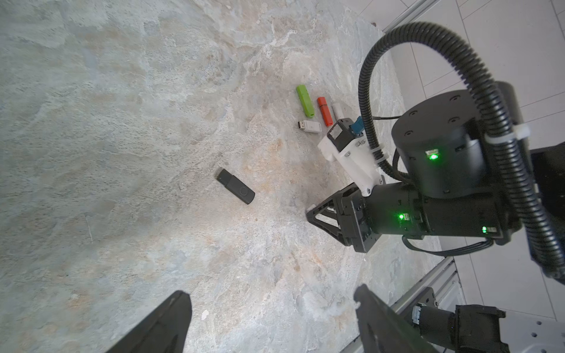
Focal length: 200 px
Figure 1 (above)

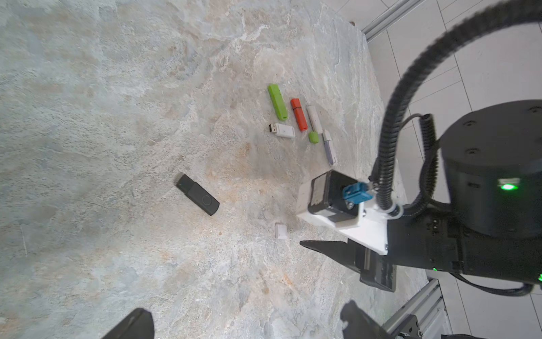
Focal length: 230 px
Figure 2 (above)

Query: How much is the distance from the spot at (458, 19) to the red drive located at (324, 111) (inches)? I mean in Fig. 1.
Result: approximately 22.1 inches
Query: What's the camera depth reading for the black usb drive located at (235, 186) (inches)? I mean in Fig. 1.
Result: approximately 9.9 inches
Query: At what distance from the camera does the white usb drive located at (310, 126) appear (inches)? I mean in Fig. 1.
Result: approximately 13.8 inches
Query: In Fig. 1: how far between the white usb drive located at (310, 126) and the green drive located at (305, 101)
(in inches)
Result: approximately 1.7 inches
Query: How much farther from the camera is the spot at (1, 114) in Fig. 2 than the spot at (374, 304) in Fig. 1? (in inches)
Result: 3.2 inches
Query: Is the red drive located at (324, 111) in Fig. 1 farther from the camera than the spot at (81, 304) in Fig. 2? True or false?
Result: true
